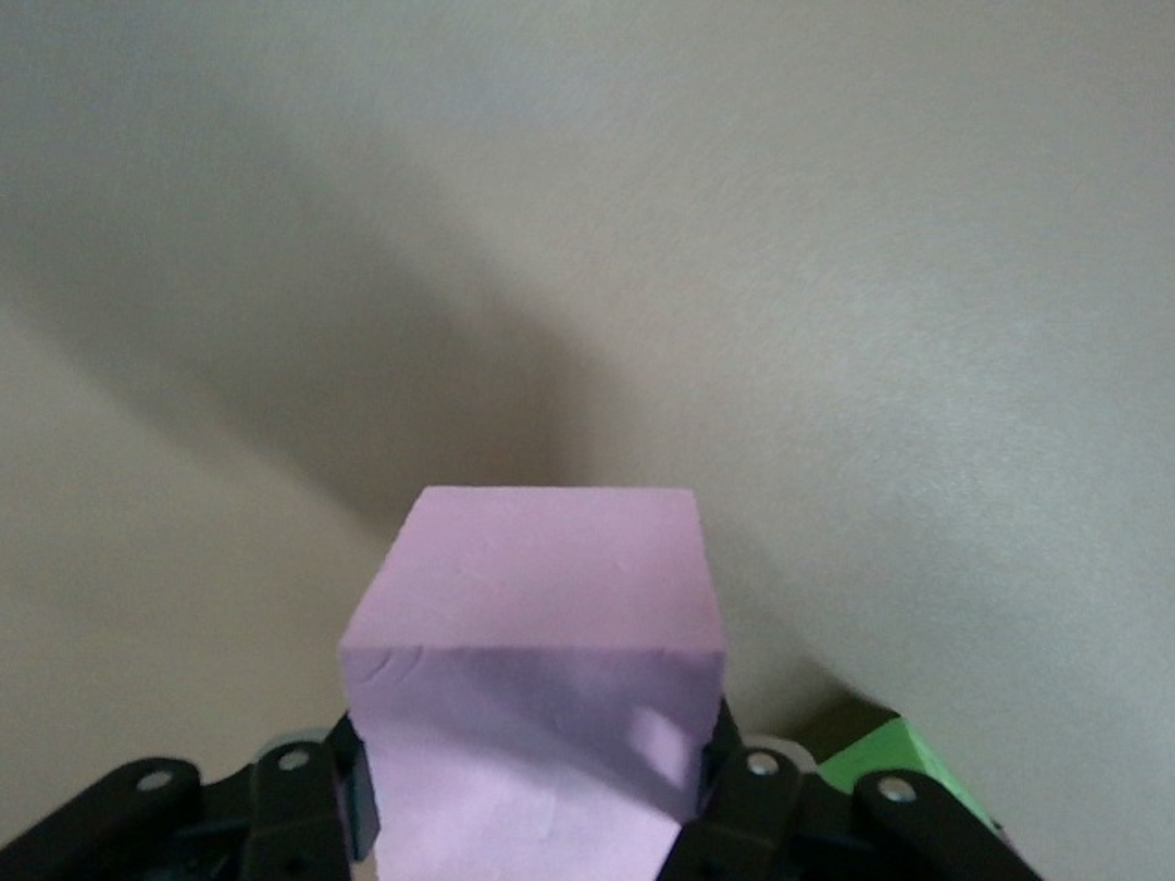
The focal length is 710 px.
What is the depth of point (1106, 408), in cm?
21.0
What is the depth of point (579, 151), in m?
0.194
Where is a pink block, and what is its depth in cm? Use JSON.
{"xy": [533, 650], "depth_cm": 11.2}
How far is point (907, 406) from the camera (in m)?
0.213
